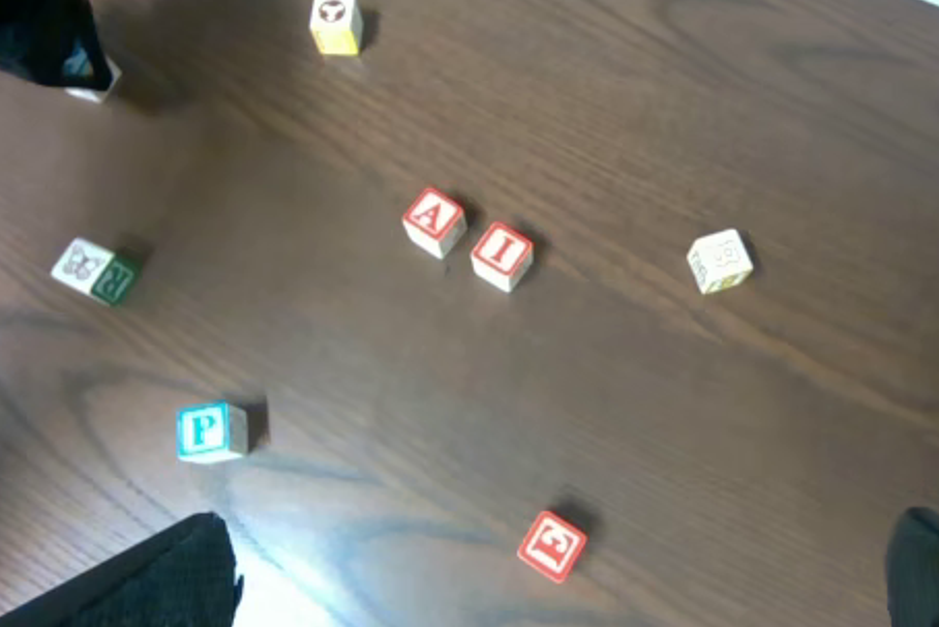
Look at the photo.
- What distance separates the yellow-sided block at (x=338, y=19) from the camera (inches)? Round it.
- 19 inches
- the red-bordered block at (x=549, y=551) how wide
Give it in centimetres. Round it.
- 3 centimetres
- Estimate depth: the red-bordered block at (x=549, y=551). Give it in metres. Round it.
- 0.38 metres
